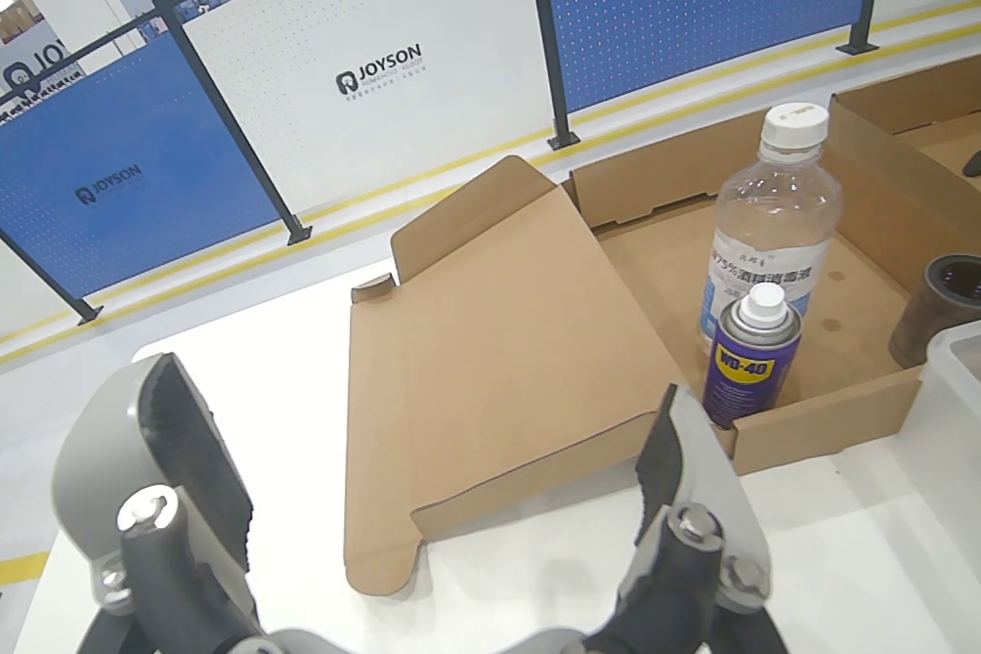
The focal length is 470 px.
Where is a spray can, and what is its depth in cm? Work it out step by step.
Position in the image: (757, 338)
Endpoints: (713, 342), (787, 369)
Apparent size = sqrt((787 - 713)^2 + (369 - 342)^2) = 79 px
Physical size ≈ 4.2 cm
Depth = focal length * physical size / apparent size = 470 * 4.2 / 79 = 25.0 cm
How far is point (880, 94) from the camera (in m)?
0.43
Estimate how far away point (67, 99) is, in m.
2.04
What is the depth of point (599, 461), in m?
0.27
